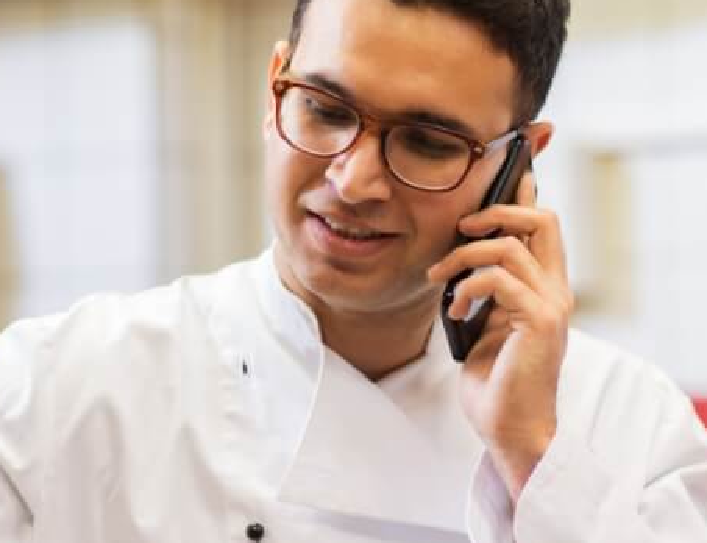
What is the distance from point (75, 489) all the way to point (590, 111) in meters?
2.27

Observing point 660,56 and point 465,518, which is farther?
point 660,56

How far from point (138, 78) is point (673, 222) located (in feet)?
4.09

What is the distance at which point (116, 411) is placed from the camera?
1536 mm

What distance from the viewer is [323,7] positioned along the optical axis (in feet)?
4.88

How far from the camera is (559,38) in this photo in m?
1.59

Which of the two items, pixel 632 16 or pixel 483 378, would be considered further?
pixel 632 16

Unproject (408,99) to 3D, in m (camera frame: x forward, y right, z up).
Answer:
(1.43, 0.04, 0.13)

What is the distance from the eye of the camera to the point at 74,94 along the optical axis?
13.6ft

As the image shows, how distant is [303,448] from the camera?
148 cm

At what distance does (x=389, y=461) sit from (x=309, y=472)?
0.07 metres

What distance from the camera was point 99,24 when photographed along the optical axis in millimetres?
4112

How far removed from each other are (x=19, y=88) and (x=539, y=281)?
114 inches

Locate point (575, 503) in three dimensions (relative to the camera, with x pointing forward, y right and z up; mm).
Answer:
(1363, 164, -172)

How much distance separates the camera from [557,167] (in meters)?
3.60

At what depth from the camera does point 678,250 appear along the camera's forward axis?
3573 mm

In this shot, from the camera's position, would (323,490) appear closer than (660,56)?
Yes

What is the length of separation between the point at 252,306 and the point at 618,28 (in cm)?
218

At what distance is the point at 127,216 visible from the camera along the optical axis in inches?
161

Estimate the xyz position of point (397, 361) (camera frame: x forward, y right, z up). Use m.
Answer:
(1.60, 0.04, -0.08)

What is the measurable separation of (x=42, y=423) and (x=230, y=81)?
256 centimetres
